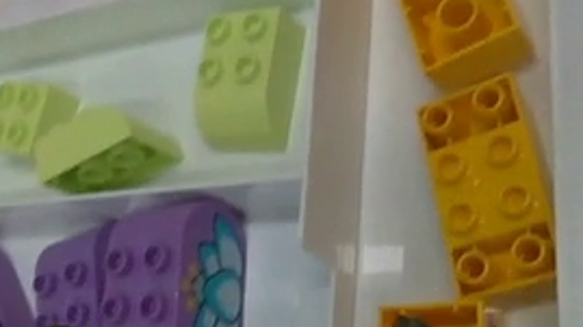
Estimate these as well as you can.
**Question:** Imagine someone sliding the lime brick at x=252, y=50 over to the orange-yellow brick at x=460, y=11. Right or left, in the image?
**Answer:** Right

**Question:** With the gripper camera view in mind, would the lime brick at x=252, y=50 be narrower than 0.015 metres? Write 1 for yes and 0 for no.
**Answer:** 0

